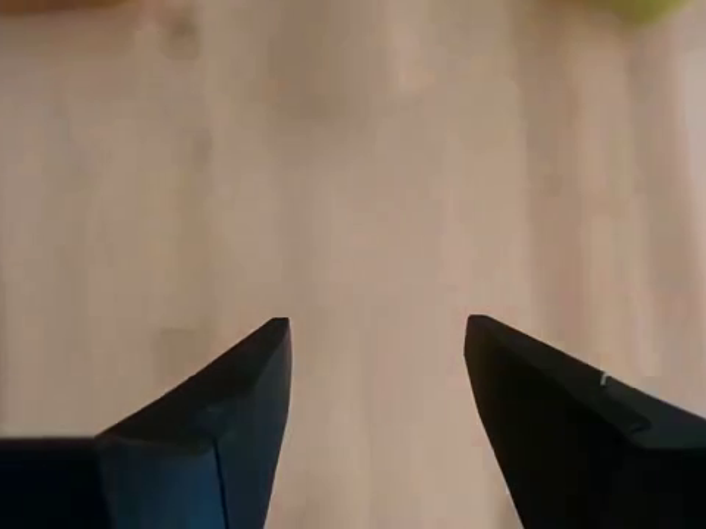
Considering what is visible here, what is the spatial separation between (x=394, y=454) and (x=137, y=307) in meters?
0.21

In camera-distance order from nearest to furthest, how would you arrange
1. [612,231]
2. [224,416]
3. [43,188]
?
[224,416], [43,188], [612,231]

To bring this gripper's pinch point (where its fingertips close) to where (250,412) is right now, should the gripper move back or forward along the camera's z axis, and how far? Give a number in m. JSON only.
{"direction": "back", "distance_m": 0.035}

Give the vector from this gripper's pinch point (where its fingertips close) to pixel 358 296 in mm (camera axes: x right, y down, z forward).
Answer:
(-2, 4, 234)

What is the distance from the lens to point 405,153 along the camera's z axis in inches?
14.14

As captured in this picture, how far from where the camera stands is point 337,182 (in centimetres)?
34.8

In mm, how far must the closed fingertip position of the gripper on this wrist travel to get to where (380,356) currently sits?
239

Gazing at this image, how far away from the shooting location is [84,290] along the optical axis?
12.27 inches

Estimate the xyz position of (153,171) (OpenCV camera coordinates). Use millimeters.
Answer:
(-139, -65, 327)

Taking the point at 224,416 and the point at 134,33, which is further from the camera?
the point at 134,33

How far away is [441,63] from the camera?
37.2 centimetres

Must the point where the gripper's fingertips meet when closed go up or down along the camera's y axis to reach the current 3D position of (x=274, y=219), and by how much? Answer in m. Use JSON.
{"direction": "up", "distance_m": 0.050}

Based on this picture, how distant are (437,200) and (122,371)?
252 millimetres

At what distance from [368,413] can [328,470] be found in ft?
0.16

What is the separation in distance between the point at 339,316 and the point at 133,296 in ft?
0.47

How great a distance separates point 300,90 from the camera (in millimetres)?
351

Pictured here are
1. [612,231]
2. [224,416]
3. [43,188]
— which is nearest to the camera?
[224,416]

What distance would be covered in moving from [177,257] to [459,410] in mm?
229

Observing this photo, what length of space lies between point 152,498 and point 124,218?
31.6 centimetres

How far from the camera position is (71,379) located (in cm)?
30.6

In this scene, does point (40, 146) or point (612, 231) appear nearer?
point (40, 146)

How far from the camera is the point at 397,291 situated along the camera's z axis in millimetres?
349

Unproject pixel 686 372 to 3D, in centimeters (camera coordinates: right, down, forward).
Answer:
(26.0, 8.4, 38.4)

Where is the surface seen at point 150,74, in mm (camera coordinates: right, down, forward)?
(-145, -136, 334)

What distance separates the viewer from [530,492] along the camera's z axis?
0.260ft

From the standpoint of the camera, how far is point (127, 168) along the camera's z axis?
32.4 cm

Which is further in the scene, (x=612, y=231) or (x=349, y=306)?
(x=612, y=231)
